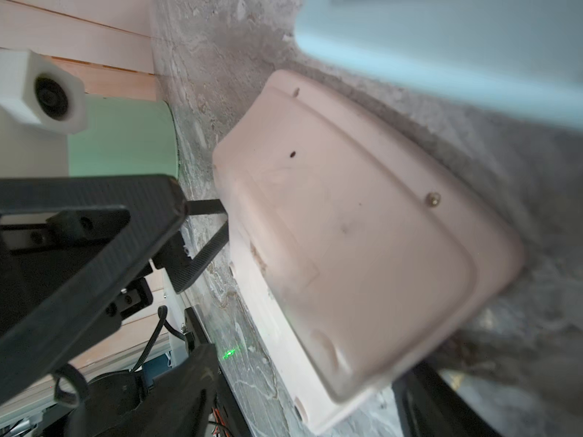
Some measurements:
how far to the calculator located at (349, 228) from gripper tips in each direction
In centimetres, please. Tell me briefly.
Head 1.3cm to the right, 5.0cm up and 0.5cm forward.
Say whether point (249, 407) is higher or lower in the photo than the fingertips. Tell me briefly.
In the photo, point (249, 407) appears lower than the fingertips.
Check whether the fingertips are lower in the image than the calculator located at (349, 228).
Yes.
